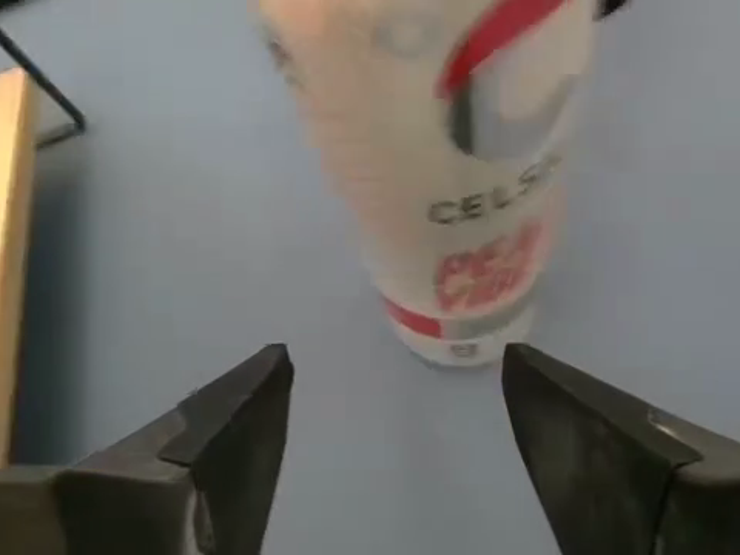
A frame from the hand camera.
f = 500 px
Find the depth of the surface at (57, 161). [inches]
11.6 in.
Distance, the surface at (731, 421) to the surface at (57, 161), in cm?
35.2 cm.
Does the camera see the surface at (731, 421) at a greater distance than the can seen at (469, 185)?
Yes.
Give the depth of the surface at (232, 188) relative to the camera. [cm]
25.3 cm.
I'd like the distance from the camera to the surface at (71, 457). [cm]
19.6 cm.
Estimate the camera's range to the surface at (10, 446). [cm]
20.4 cm.
